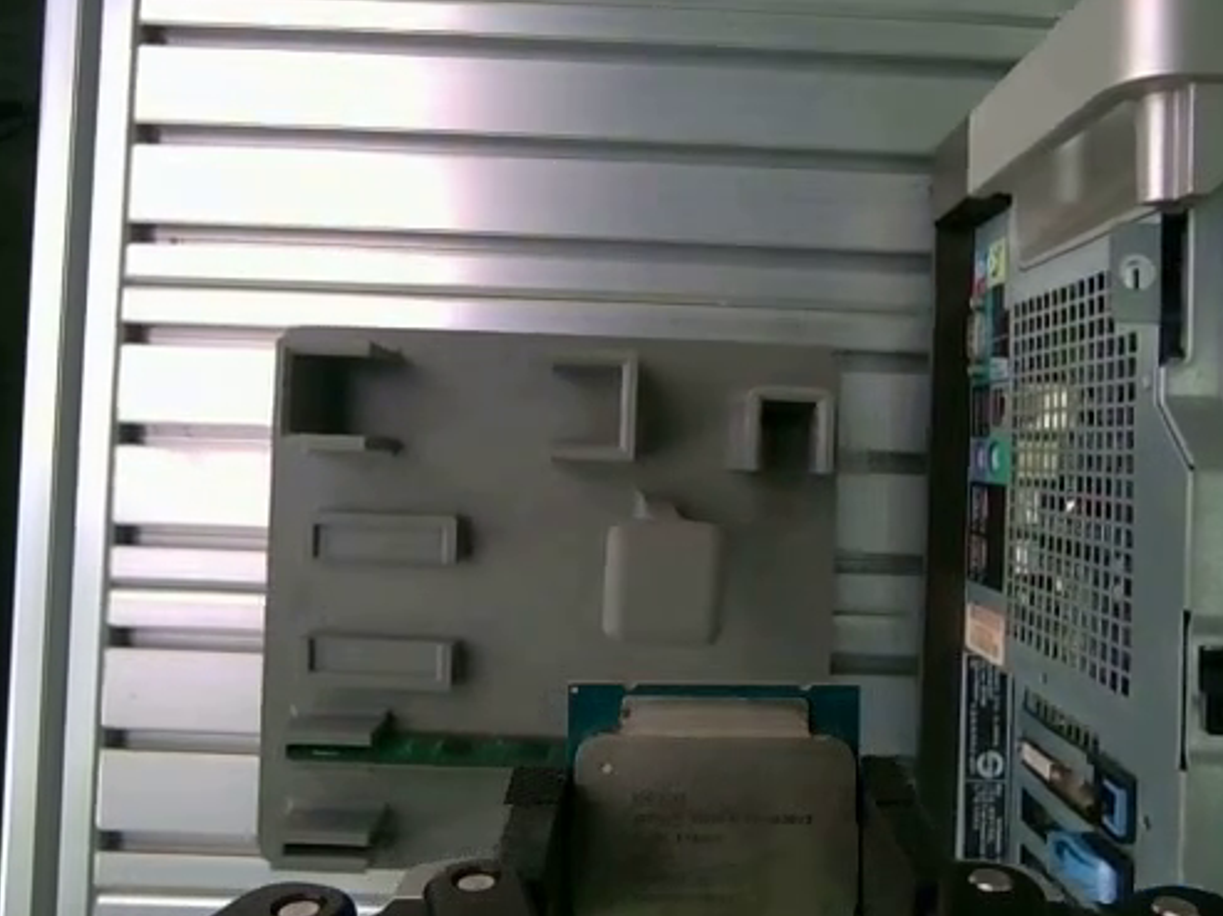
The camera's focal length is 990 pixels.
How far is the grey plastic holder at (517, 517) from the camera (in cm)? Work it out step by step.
Physical size ≈ 21.7 cm
Edge pixels: (269, 596), (832, 616)
Size in the image = sqrt((832 - 269)^2 + (616 - 596)^2) = 563 px
Depth = focal length * physical size / size in the image = 990 * 21.7 / 563 = 38.2 cm
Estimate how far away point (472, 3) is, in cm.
39.2
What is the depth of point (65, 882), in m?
0.381
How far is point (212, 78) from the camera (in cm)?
39.0
